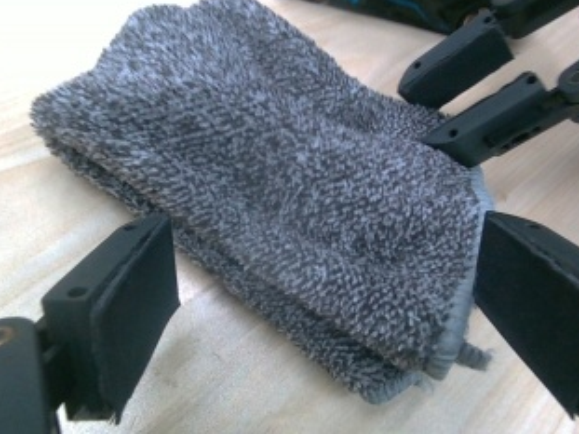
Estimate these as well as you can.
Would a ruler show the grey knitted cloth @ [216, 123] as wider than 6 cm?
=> yep
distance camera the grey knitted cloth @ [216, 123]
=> 10.1 cm or so.
